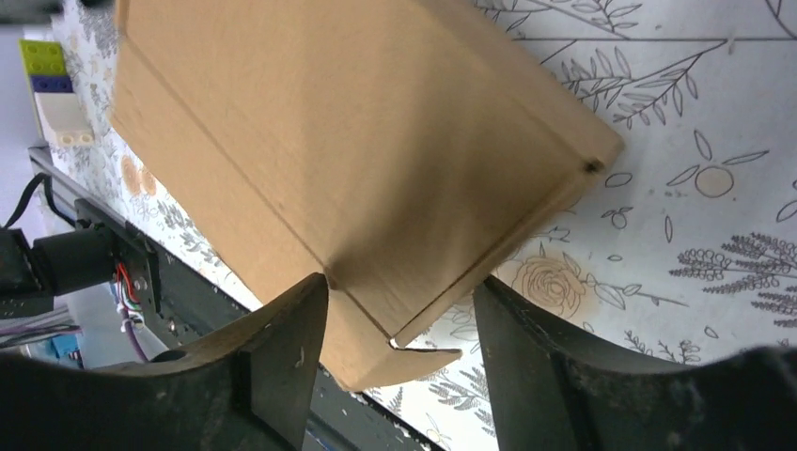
Straight-line range from the fingertips to the floral-patterned table cover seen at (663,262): 88 millimeters.
The forward offset of the cardboard seen at (367,145) from the gripper's fingertips along the approach axis is 22 millimeters.
The lateral offset of the cardboard seen at (367,145) from the gripper fingertips is 11 millimeters left.
